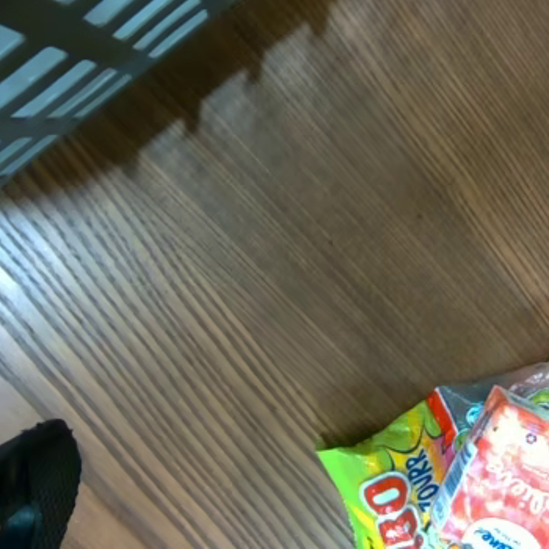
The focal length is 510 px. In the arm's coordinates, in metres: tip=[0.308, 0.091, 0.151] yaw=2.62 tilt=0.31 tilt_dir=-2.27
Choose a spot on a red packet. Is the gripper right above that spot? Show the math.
Red packet: at (512, 499)
Spot straight below the gripper: (313, 285)
Gap right in the picture ≈ 0.089 m
Gap up in the picture ≈ -0.088 m
Picture right, in the arm's axes = (cos(yaw), sin(yaw)) = (cos(2.62), sin(2.62)) = (-0.867, 0.498)
Picture up, in the arm's axes = (-sin(yaw), cos(yaw)) = (-0.498, -0.867)
Move = gap right × picture right + gap up × picture up = 0.089 × (-0.867, 0.498) + (-0.088) × (-0.498, -0.867) = (-0.033, 0.121) m
Goal = tip + move = (0.308, 0.091) + (-0.033, 0.121) = (0.275, 0.212) m
Distance to move = √((-0.033)² + 0.121²) = 0.125 m
Lined up (within 0.02 m)? 0.125 ≥ 0.02, so no
